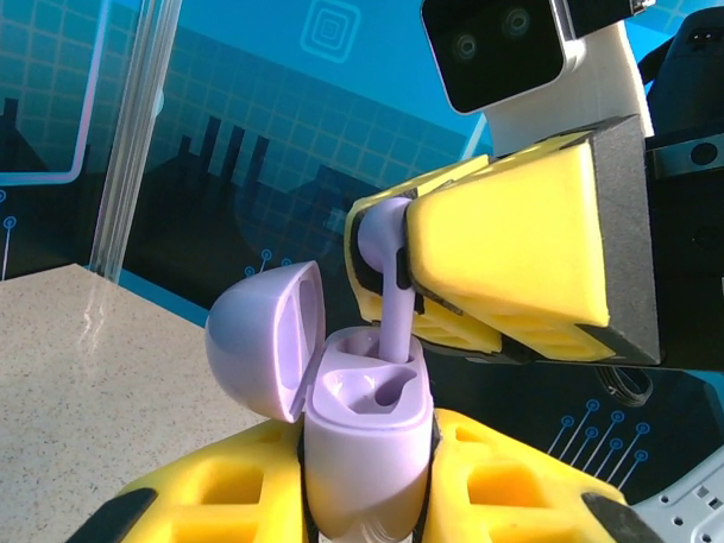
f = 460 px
(1) Who's closer to the camera, the round purple plastic case at (363, 433) or the tiny purple earbud at (397, 305)?
[a] the tiny purple earbud
[b] the round purple plastic case
Solution: b
(2) Who's closer to the camera, the spot at pixel (622, 336) or the spot at pixel (214, 86)?
[a] the spot at pixel (214, 86)
[b] the spot at pixel (622, 336)
Solution: b
(3) Who's closer to the camera, the spot at pixel (454, 150) or the spot at pixel (584, 240)?
[a] the spot at pixel (454, 150)
[b] the spot at pixel (584, 240)
Solution: b
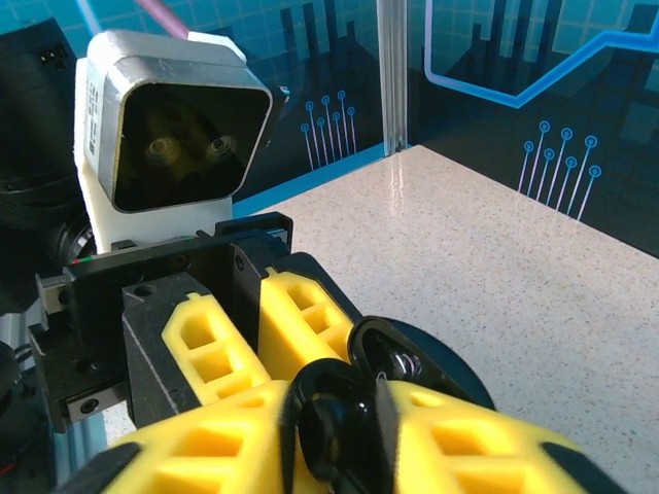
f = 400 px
(4) Who's closer to the camera, the spot at pixel (95, 33) or the spot at pixel (35, 62)?
[a] the spot at pixel (35, 62)
[b] the spot at pixel (95, 33)
Solution: a
(5) Who's closer to the camera, the open lid at (417, 362) or the spot at pixel (402, 427)?
[a] the spot at pixel (402, 427)
[b] the open lid at (417, 362)
Solution: a
(6) Who's closer to the camera, the spot at pixel (598, 174) or the spot at pixel (91, 149)?
[a] the spot at pixel (91, 149)
[b] the spot at pixel (598, 174)
Solution: a
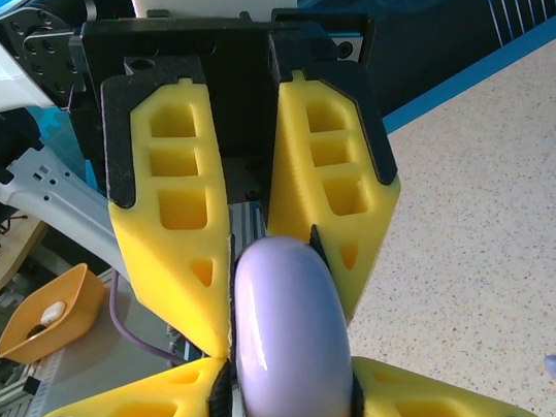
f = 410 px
(7) Who's closer to the camera, the spot at pixel (45, 67) or the spot at pixel (231, 195)?
[a] the spot at pixel (231, 195)
[b] the spot at pixel (45, 67)
Solution: a
(8) Who's closer to the camera, the spot at pixel (11, 43) or the spot at pixel (226, 161)?
[a] the spot at pixel (226, 161)
[b] the spot at pixel (11, 43)
Solution: a
(9) Who's closer to the camera, the spot at pixel (380, 90) or the spot at pixel (123, 30)?
[a] the spot at pixel (123, 30)
[b] the spot at pixel (380, 90)
Solution: a
